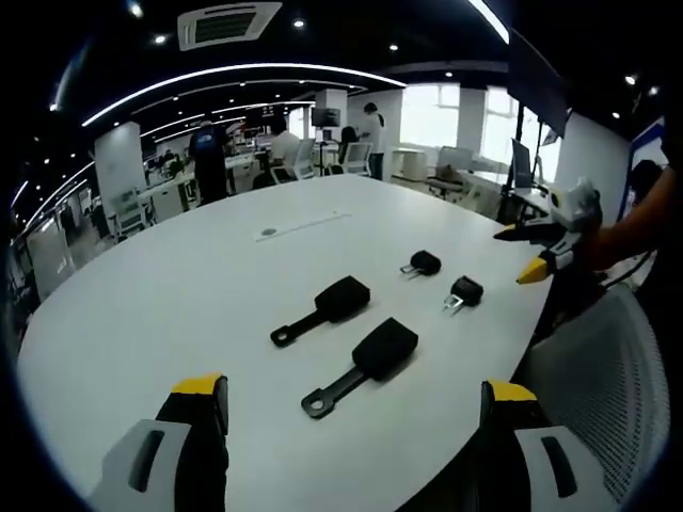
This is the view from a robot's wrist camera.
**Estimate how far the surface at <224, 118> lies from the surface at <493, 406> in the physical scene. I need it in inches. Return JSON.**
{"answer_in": 286.3}

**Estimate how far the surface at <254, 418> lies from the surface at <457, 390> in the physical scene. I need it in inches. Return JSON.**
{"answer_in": 9.1}

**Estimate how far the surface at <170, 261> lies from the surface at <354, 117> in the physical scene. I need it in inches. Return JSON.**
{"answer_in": 276.0}

